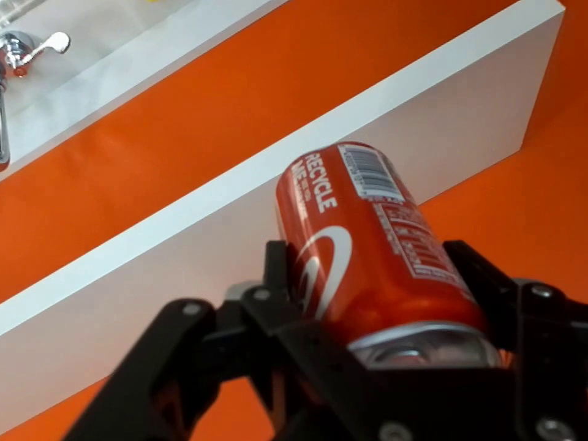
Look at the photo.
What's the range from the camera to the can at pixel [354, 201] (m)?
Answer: The can at pixel [354, 201] sits about 0.152 metres away.
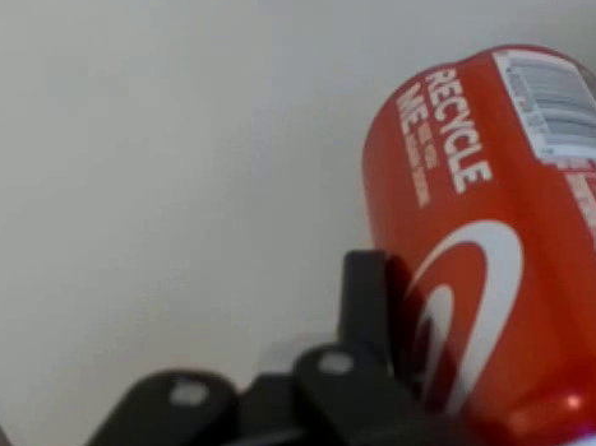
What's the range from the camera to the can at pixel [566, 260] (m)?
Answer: The can at pixel [566, 260] sits about 0.133 metres away.
